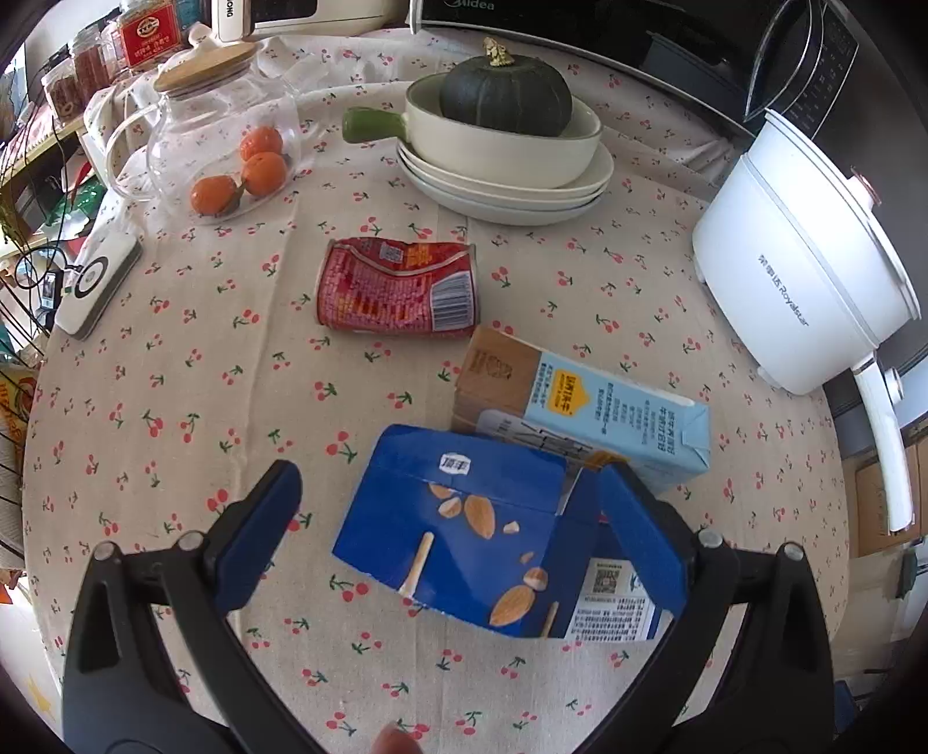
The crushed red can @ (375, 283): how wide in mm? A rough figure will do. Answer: 77 millimeters.
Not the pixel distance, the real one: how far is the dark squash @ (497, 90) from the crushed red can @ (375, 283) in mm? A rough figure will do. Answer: 158 millimeters.
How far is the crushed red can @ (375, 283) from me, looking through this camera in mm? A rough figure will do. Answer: 170 millimeters.
